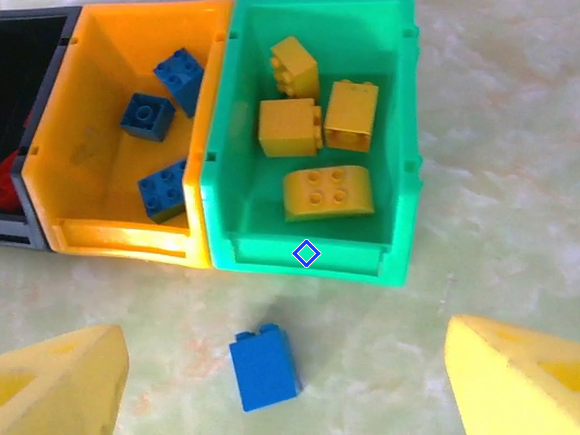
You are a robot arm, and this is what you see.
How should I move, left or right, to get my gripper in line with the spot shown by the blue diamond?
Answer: Right.
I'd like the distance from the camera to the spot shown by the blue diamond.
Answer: 25.8 centimetres.
